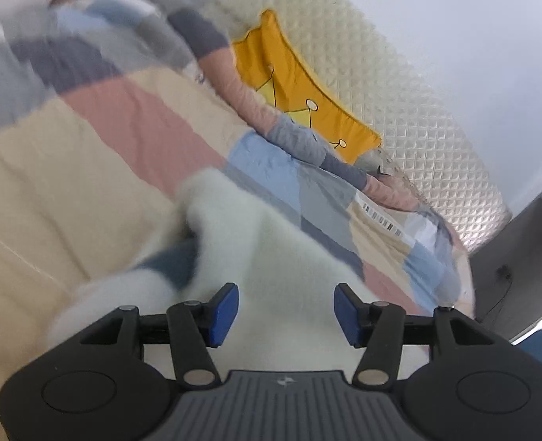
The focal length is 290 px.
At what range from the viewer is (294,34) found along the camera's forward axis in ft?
3.204

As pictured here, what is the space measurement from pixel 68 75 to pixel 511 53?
167.4 cm

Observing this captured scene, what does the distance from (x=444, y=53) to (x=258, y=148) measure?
103.4cm

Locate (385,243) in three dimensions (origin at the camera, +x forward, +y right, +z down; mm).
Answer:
(780, 319, 66)

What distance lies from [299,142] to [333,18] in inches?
25.09

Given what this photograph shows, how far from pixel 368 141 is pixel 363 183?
0.289 m

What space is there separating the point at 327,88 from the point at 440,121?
52.9 cm

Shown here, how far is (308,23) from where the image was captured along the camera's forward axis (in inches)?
37.53

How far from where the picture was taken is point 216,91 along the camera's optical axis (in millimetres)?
643

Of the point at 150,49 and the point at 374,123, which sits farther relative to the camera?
the point at 374,123

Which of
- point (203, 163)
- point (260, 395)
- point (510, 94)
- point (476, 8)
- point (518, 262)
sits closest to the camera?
point (260, 395)

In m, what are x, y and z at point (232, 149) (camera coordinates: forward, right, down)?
(0.562, -0.075, -0.139)

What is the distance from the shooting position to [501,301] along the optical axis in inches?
54.19

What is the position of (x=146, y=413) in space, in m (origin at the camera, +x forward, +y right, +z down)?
(0.046, -0.026, 0.039)

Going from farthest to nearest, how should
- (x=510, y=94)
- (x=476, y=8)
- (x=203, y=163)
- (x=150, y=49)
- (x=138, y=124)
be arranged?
(x=510, y=94)
(x=476, y=8)
(x=150, y=49)
(x=203, y=163)
(x=138, y=124)

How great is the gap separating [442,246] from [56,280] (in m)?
1.129

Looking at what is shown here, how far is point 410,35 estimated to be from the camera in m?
0.977

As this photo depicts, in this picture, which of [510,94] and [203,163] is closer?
[203,163]

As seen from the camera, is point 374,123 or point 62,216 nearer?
point 62,216

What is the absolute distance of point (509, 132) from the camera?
1.084 metres

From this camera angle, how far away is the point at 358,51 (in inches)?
38.98

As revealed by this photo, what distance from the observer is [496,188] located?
46.66 inches

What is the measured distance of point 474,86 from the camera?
1025mm
